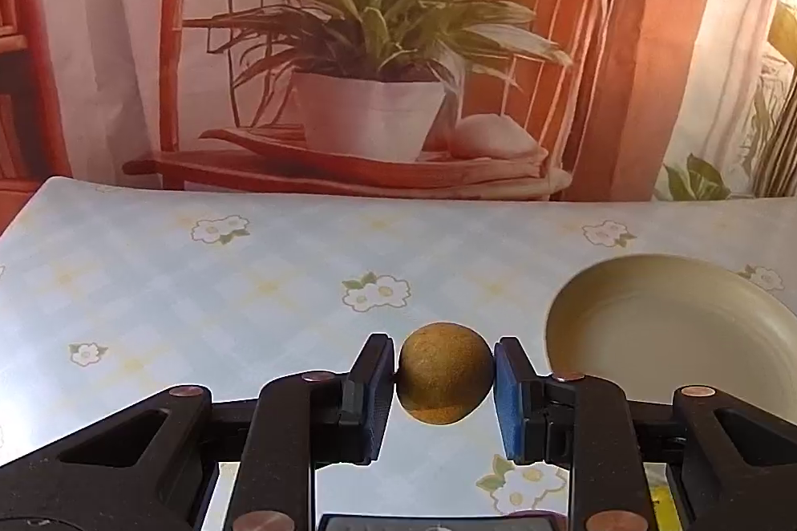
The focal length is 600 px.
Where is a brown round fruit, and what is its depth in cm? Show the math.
Location: (445, 372)
Endpoints: (446, 322), (446, 425)
Apparent span = 425 - 322 = 103 px
Real span ≈ 2.5 cm
Depth = focal length · real span / apparent span = 600 · 2.5 / 103 = 14.6 cm
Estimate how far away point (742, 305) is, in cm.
38.2
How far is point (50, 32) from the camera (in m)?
0.49
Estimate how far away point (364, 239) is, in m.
0.45
